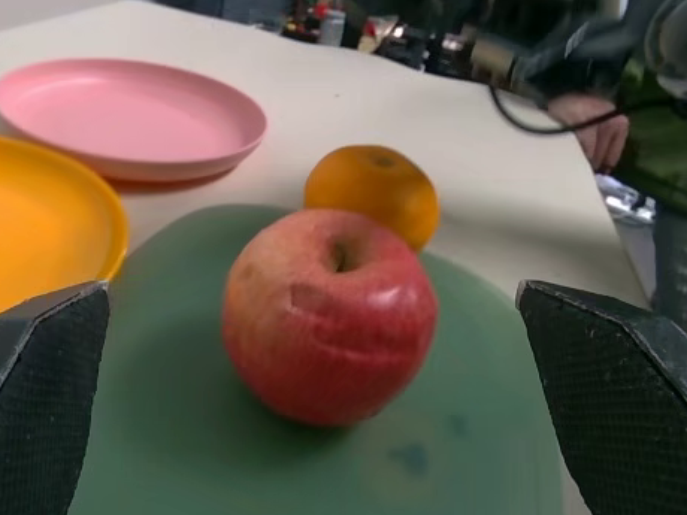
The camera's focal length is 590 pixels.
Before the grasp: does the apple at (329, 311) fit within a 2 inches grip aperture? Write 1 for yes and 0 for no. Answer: 0
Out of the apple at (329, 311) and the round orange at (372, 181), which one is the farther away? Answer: round orange
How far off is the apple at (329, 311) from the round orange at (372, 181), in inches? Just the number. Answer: 5.3
